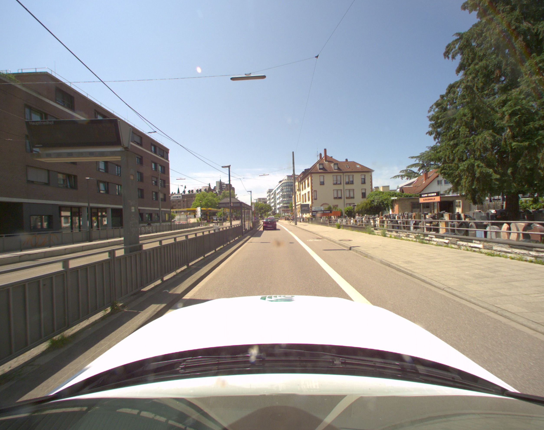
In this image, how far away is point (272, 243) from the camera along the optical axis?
12.5 m

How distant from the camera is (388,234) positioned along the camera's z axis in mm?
12003

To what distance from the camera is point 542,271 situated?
4.64 metres

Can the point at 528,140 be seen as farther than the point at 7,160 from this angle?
No

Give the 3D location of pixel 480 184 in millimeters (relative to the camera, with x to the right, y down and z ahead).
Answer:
(8959, -1293, 8914)

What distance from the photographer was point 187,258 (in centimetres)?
618

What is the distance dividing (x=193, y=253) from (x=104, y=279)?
3.48 meters

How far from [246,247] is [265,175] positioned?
26.1 meters

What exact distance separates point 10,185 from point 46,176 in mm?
3513

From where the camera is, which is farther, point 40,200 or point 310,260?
point 40,200

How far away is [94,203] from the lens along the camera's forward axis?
27.5m

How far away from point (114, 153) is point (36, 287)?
2.59 metres

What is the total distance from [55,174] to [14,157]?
3614mm

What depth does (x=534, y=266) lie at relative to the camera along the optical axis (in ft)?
16.4

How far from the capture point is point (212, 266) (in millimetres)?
6392

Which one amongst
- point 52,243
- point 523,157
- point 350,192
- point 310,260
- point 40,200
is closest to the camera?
point 310,260

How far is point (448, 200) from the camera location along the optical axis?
94.5 feet

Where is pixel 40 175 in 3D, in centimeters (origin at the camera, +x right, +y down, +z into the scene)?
(-2340, -398, 2166)

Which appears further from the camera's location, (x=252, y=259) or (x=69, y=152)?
(x=252, y=259)

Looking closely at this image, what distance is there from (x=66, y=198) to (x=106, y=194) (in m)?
5.66

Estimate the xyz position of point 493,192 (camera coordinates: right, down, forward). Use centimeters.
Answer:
(941, -95, 879)

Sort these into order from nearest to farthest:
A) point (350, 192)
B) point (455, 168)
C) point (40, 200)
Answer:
point (455, 168) → point (40, 200) → point (350, 192)

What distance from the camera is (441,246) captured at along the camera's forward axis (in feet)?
26.7
